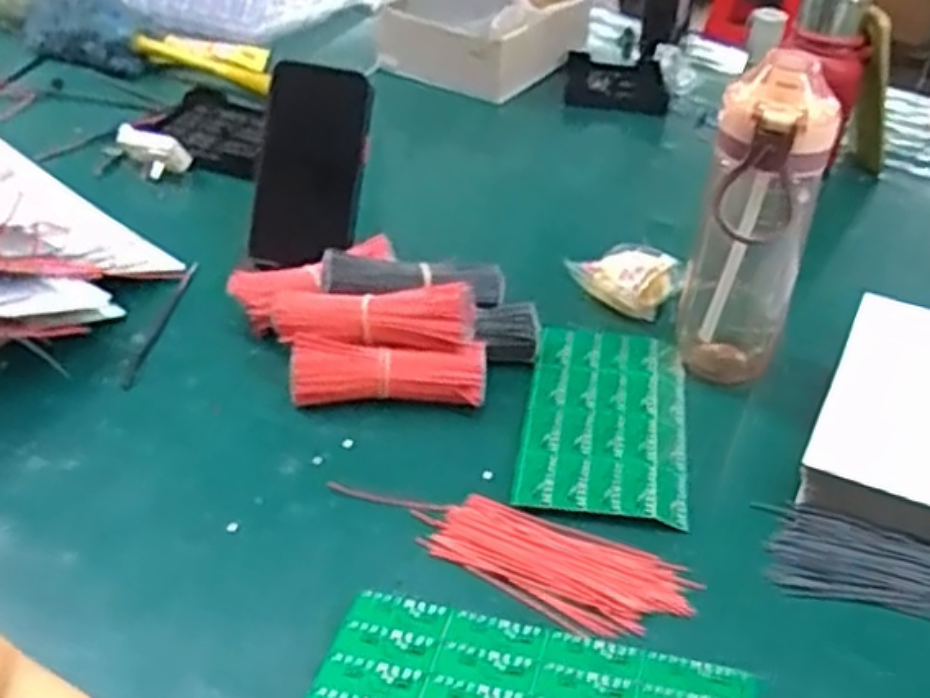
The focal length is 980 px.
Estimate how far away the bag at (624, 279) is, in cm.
75.9
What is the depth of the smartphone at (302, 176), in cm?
72.4
